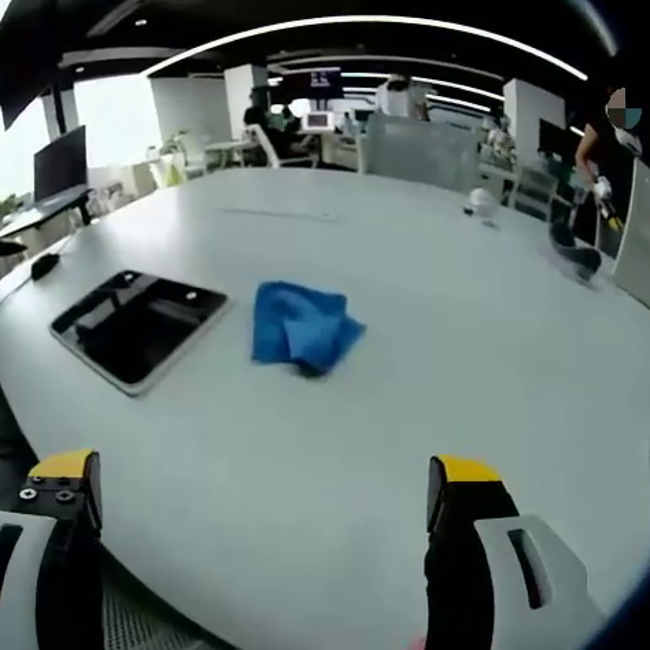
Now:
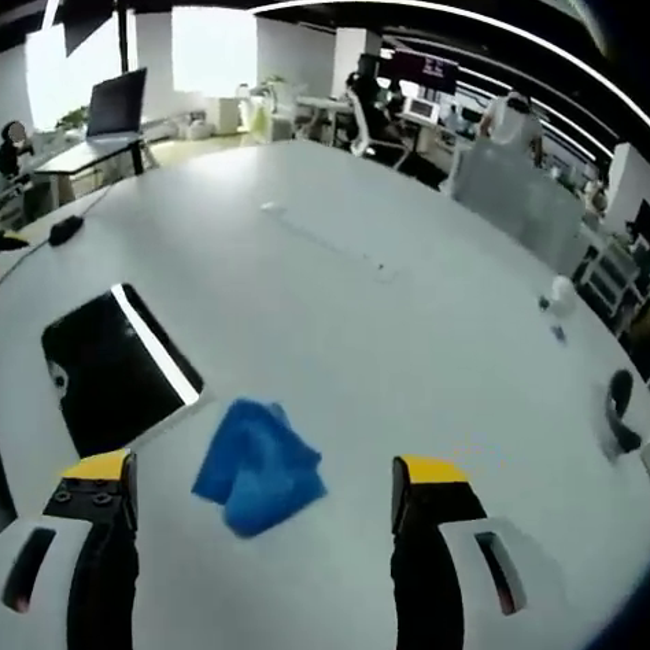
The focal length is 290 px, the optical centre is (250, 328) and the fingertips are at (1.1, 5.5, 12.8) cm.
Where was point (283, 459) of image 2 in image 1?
[317, 308]
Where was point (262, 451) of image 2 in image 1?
[299, 307]
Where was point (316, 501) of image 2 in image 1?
[357, 339]
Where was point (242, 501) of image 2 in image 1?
[301, 339]
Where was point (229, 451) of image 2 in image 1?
[272, 315]
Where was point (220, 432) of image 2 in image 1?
[257, 306]
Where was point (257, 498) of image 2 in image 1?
[311, 336]
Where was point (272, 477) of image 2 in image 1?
[316, 321]
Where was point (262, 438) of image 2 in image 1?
[294, 298]
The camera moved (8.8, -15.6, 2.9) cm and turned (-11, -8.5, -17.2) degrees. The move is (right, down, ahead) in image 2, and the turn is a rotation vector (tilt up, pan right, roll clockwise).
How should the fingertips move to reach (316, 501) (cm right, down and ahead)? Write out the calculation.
Same point in image 1: (357, 339)
Lens distortion: too large to triangulate
Estimated depth ~ 21.8 cm
Right of the camera ~ 5.7 cm
Down from the camera ~ 15.2 cm
From the fingertips = (right, down, depth) - fingertips = (5.7, 15.2, 21.8) - (1.1, 5.5, 12.8) = (4.6, 9.7, 9.0) cm
Would the fingertips close on that exact spot? no
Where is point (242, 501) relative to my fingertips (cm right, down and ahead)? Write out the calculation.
Same point in image 1: (301, 339)
Lens distortion: too large to triangulate
Estimated depth ~ 20.4 cm
Right of the camera ~ -0.7 cm
Down from the camera ~ 13.9 cm
From the fingertips = (right, down, depth) - fingertips = (-0.7, 13.9, 20.4) - (1.1, 5.5, 12.8) = (-1.8, 8.4, 7.6) cm
Would the fingertips close on that exact spot? no
